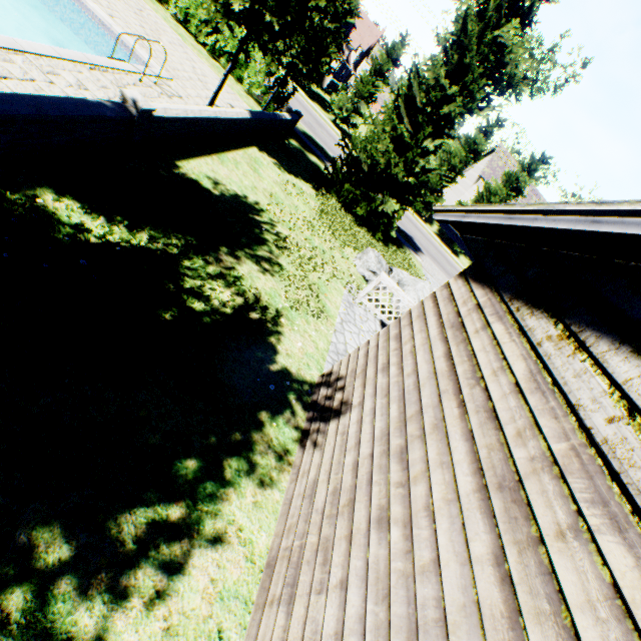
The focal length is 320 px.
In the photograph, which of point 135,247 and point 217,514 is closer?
point 217,514

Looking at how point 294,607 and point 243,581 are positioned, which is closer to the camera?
point 294,607

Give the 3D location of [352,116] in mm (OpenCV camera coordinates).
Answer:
(2995, -19346, 30422)

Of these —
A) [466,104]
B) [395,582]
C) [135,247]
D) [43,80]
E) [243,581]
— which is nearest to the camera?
[395,582]

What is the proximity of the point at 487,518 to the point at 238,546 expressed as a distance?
2.78 metres

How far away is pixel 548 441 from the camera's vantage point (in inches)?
86.7

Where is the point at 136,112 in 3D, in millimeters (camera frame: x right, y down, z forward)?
(-3438, -3888, 5996)

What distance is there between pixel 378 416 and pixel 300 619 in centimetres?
202

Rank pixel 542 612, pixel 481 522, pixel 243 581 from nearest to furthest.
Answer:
pixel 542 612 → pixel 481 522 → pixel 243 581

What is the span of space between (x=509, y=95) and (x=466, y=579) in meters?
57.9

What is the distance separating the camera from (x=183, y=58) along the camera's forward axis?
12.4 meters

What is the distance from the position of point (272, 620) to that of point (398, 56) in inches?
1433

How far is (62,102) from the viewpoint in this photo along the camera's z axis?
470 centimetres

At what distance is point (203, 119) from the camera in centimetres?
830

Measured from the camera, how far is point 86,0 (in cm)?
936

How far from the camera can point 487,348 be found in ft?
10.7

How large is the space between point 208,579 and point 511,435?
127 inches

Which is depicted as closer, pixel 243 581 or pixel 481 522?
pixel 481 522

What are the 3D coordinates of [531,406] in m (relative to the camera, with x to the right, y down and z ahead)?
(1.62, 0.66, 2.47)

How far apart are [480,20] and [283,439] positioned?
1518cm

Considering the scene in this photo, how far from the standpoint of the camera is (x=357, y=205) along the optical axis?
14.8 metres

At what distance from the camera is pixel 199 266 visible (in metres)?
5.88

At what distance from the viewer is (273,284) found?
7285 millimetres
